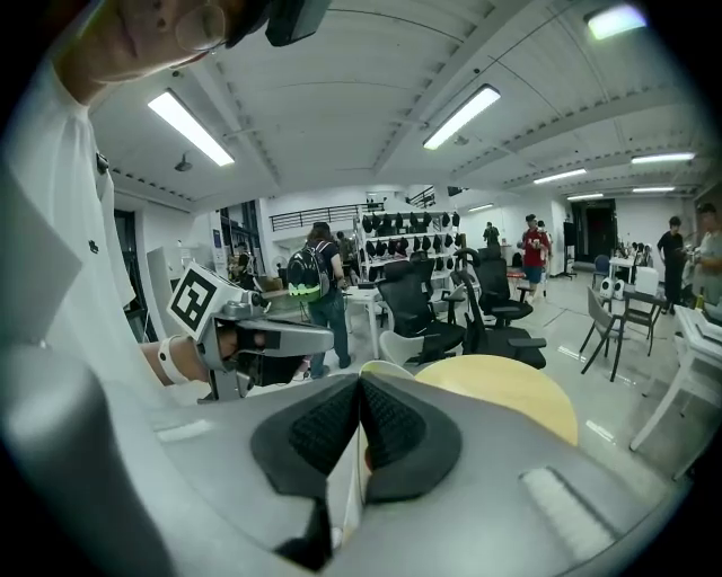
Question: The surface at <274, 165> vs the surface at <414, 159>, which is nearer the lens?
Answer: the surface at <274, 165>

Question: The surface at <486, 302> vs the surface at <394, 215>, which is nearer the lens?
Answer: the surface at <486, 302>

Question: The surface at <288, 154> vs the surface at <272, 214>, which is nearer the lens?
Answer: the surface at <288, 154>

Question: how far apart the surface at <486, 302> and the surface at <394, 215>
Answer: 1.8 metres

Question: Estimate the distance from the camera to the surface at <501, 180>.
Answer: 3.2 metres

